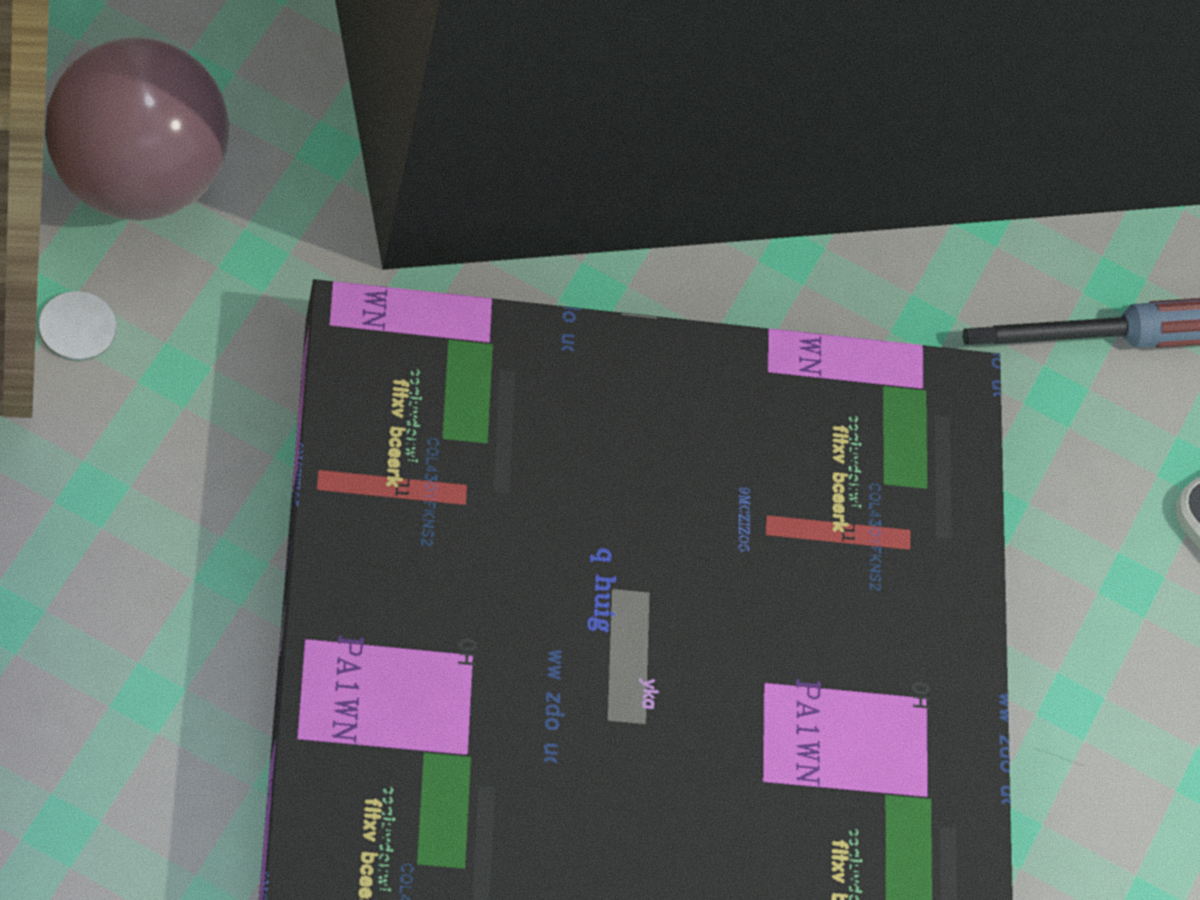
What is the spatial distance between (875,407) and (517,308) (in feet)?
0.38

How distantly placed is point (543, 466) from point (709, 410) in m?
0.06

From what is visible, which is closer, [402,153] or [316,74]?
[402,153]

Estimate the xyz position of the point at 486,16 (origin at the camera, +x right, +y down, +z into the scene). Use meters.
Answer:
(-0.032, -0.122, 0.993)

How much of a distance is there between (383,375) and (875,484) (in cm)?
15.4

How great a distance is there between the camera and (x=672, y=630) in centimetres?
104.5

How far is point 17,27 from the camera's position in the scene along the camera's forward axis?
883 millimetres

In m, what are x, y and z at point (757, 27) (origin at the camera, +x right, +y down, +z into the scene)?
(0.046, -0.123, 1.025)

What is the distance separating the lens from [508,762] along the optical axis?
1018 mm

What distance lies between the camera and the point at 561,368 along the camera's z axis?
1.08m

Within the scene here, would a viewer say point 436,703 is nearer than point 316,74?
Yes

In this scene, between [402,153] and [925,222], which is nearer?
[402,153]

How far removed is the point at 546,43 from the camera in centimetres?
101.2

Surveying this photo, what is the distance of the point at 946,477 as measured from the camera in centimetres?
108.4

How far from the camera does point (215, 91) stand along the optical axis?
108.3 centimetres

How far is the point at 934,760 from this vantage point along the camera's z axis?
1040mm

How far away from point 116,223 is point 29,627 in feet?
0.46
